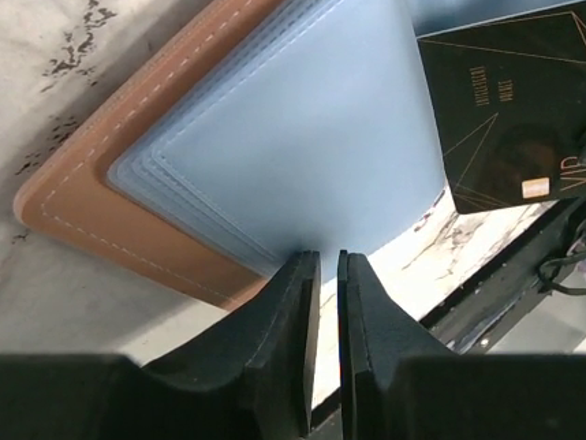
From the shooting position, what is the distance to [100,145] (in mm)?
92

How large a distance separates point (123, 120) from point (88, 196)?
15 millimetres

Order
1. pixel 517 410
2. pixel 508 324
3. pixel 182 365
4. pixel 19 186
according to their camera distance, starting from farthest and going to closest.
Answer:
pixel 508 324 > pixel 19 186 > pixel 182 365 > pixel 517 410

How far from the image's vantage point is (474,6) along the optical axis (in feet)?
0.384

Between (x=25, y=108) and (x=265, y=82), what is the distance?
3.9 centimetres

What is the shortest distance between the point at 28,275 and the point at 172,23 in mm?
56

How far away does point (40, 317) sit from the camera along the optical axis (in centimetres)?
11.8

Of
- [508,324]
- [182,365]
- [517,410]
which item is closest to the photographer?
[517,410]

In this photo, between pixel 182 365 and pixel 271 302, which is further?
pixel 271 302

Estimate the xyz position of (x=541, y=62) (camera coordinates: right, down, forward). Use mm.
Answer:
(61, -39, 123)

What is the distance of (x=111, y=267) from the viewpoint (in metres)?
0.121

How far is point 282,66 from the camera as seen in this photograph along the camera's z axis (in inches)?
3.82

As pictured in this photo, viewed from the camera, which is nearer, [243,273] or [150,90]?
[150,90]

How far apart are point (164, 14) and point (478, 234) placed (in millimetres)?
202

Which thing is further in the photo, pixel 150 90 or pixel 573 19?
pixel 573 19

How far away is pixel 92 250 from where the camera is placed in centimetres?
10.5

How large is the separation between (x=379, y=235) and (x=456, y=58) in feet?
0.189

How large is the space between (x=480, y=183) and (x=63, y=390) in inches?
5.85

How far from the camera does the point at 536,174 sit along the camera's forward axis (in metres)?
0.158

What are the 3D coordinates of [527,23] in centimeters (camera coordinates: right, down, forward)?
(5.3, -4.4, 11.4)

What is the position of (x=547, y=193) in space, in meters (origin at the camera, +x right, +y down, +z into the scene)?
(0.082, -0.009, 0.165)

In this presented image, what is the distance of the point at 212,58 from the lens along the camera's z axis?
0.308 feet

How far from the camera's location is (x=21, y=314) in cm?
11.4
